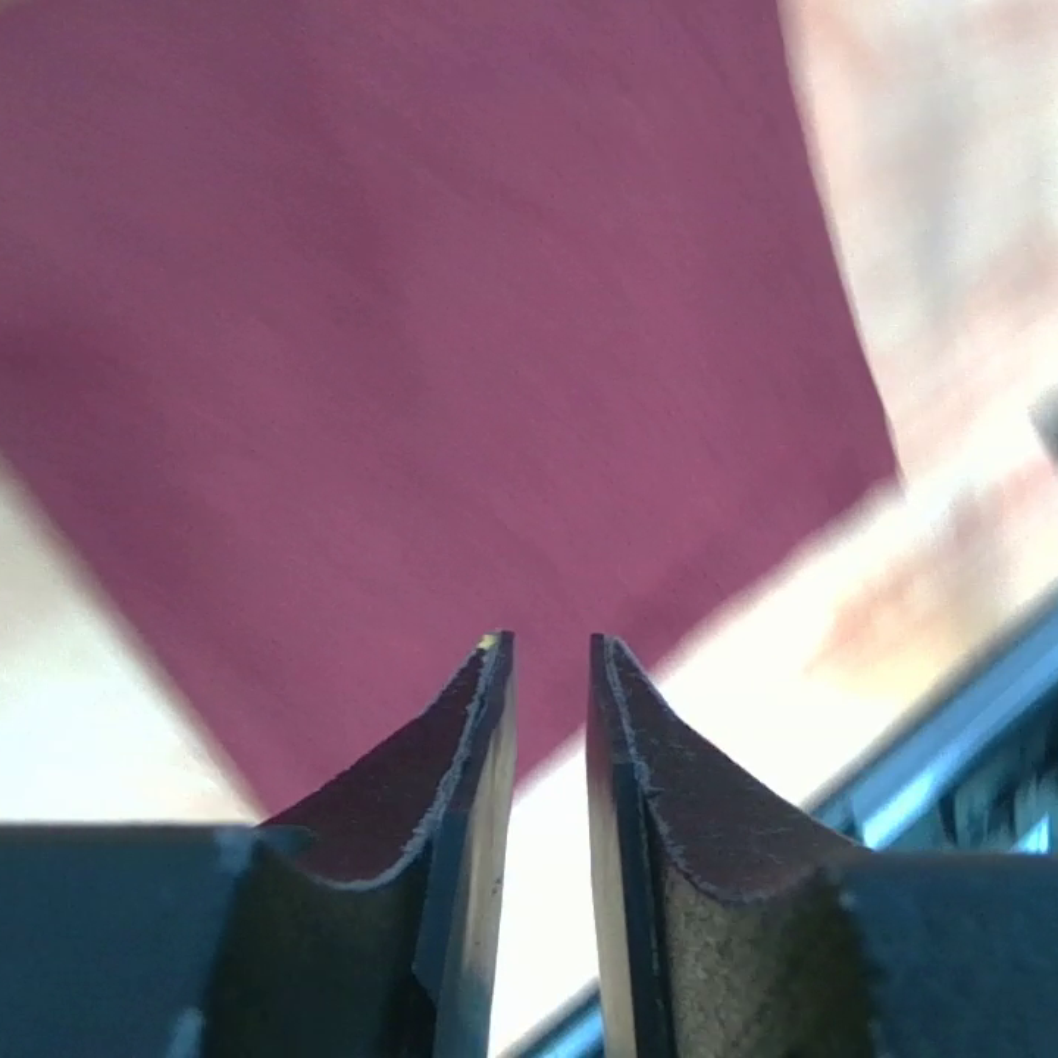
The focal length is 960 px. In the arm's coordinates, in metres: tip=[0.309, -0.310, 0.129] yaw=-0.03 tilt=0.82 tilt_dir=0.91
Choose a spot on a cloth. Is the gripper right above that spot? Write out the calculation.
Cloth: at (356, 281)
Spot straight below the gripper: (308, 512)
Error right in the image ≈ 0.015 m
Error up in the image ≈ 0.059 m
Image right, in the arm's axes = (cos(yaw), sin(yaw)) = (cos(-0.03), sin(-0.03)) = (1.000, -0.030)
Image up, in the arm's axes = (-sin(yaw), cos(yaw)) = (0.030, 1.000)
Move = error right × image right + error up × image up = 0.015 × (1.000, -0.030) + 0.059 × (0.030, 1.000) = (0.017, 0.059) m
New position = tip + move = (0.309, -0.310) + (0.017, 0.059) = (0.326, -0.251) m
Distance to move = √(0.017² + 0.059²) = 0.061 m
Lined up (within 0.02 m)? 0.061 ≥ 0.02, so no
